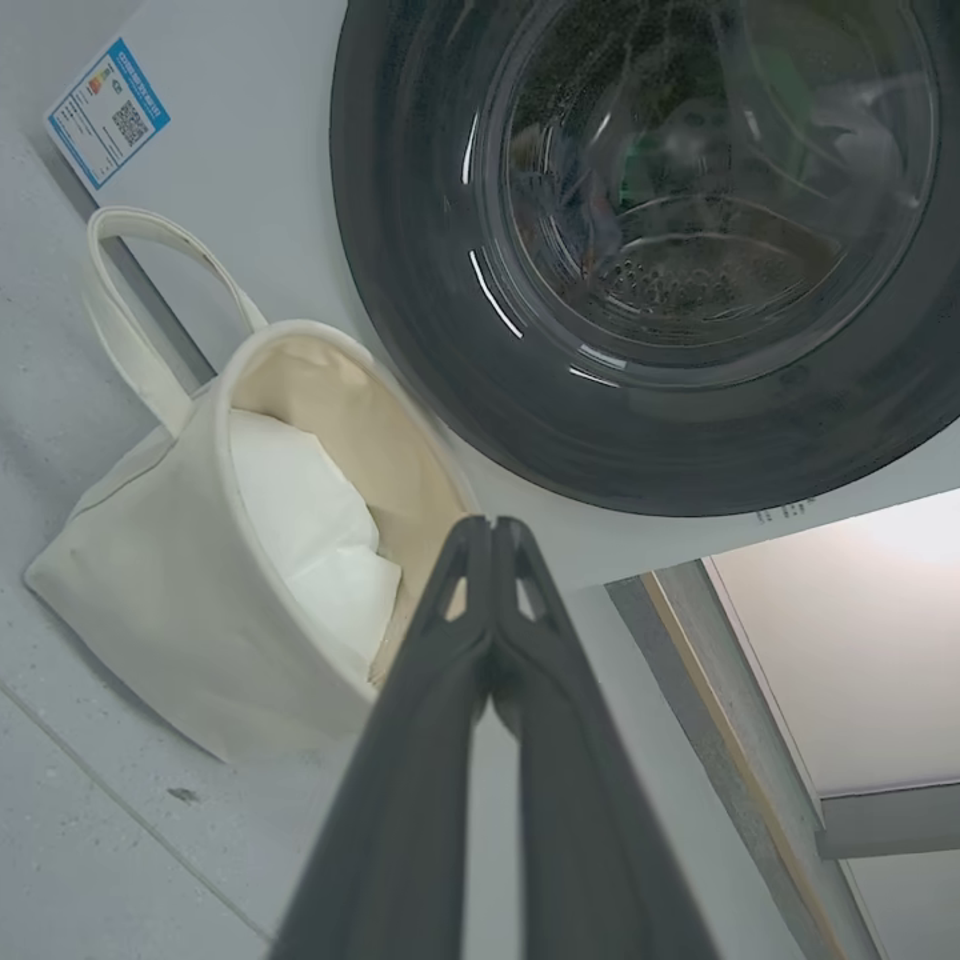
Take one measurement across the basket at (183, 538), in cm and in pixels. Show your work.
Actual size ≈ 28.2 cm
Endpoints: (103, 663), (322, 325)
Size in pixels = √((322 − 103)² + (663 − 325)²) = 403 px
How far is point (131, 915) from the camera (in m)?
0.447
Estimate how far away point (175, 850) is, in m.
0.488
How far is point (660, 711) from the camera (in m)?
1.527
